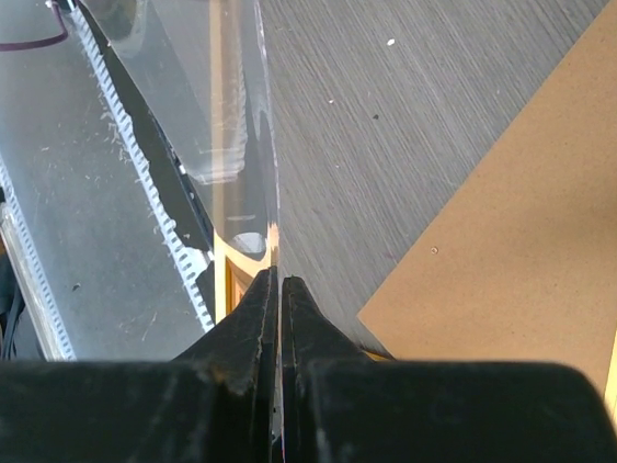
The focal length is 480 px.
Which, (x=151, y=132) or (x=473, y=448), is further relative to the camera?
(x=151, y=132)

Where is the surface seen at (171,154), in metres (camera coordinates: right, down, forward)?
(-0.144, -0.081, 0.491)

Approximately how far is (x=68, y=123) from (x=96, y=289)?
8.89 inches

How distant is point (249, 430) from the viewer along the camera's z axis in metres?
0.051

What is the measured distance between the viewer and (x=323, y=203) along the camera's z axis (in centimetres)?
38.5

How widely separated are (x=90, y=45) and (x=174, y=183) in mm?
216

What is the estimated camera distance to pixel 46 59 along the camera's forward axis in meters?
0.622

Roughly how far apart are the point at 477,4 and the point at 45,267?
70.9cm

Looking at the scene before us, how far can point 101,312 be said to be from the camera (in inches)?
25.21

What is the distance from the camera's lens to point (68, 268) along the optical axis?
681 mm

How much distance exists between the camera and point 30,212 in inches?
28.87

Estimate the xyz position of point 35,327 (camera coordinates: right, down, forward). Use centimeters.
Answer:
(-47.3, 16.6, 79.7)

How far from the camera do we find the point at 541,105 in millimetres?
276

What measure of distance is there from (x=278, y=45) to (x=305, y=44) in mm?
28

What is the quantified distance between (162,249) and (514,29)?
0.402m

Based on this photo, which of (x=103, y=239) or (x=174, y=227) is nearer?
(x=174, y=227)

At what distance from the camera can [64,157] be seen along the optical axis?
24.95 inches

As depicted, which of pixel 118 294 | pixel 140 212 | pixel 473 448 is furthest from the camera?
pixel 118 294

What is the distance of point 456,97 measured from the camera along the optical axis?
30.7cm

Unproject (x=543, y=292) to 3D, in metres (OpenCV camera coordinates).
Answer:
(0.142, 0.037, 0.291)

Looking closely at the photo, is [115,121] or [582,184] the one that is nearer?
[582,184]

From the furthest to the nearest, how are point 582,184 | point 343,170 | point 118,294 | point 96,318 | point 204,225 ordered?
1. point 96,318
2. point 118,294
3. point 204,225
4. point 343,170
5. point 582,184

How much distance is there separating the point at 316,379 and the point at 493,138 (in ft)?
0.957
